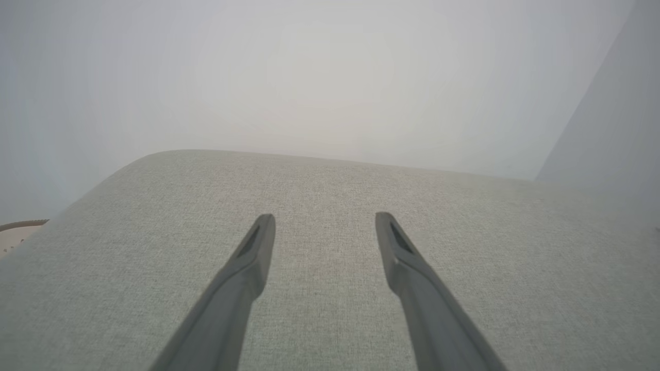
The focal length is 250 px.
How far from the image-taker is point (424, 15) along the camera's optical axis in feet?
1.776

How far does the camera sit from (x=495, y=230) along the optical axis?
1.046 feet

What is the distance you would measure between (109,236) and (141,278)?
0.086 m

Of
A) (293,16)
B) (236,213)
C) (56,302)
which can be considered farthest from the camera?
(293,16)

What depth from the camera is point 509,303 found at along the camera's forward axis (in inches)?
9.14

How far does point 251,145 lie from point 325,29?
0.336 meters

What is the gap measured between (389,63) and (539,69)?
1.223 ft

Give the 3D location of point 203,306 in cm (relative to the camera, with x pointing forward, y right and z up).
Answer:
(6.1, -3.1, -3.2)

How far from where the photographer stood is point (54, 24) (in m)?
0.519

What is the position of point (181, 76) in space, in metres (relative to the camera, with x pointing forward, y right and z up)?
(0.588, -0.344, 0.237)

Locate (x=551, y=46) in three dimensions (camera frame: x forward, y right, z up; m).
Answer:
(0.569, 0.528, 0.306)

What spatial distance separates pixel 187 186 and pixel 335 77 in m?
0.410

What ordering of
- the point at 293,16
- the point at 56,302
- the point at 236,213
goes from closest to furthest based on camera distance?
the point at 56,302, the point at 236,213, the point at 293,16

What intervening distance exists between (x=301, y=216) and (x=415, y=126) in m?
0.473

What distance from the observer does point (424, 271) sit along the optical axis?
73 mm

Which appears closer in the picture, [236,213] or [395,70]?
[236,213]

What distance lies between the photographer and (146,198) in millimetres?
335

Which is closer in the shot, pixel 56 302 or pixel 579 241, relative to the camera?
pixel 56 302

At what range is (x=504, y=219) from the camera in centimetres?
34.1

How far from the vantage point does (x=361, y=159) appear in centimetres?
70.2

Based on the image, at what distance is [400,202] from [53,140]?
35.39 inches

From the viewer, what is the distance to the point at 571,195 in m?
0.441

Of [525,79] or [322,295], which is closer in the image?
[322,295]
